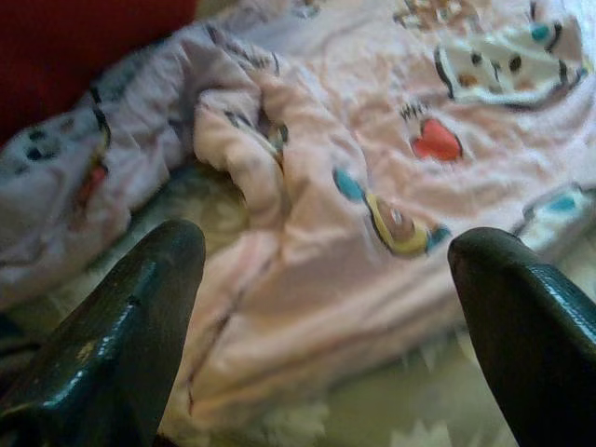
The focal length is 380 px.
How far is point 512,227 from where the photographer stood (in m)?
0.340

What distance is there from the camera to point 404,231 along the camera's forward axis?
347 mm

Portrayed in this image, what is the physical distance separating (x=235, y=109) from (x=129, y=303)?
0.415 meters

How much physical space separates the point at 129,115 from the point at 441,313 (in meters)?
0.374

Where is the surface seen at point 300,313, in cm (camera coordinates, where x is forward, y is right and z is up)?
(30.0, 0.4, -7.3)

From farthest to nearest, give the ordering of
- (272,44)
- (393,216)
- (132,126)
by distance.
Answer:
(272,44)
(132,126)
(393,216)

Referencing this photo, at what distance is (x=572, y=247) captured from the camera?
372 mm

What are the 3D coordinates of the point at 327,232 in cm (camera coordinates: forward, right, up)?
(31.6, 2.6, -0.9)

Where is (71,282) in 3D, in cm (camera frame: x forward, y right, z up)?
(37.8, -22.7, -6.2)

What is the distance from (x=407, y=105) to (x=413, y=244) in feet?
0.829

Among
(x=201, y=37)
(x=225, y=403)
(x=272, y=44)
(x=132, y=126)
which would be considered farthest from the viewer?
(x=272, y=44)

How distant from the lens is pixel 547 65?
1.796ft

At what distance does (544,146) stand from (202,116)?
0.407 meters

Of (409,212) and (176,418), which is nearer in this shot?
(176,418)

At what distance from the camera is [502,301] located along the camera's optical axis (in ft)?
0.247

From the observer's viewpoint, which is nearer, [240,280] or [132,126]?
[240,280]

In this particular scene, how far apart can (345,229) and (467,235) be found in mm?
221

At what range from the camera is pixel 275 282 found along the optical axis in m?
0.304

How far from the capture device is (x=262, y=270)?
312 millimetres

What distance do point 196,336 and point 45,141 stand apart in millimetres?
357

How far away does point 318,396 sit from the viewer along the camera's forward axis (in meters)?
0.305

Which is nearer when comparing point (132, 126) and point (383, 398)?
point (383, 398)

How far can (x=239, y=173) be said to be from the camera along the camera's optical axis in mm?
370
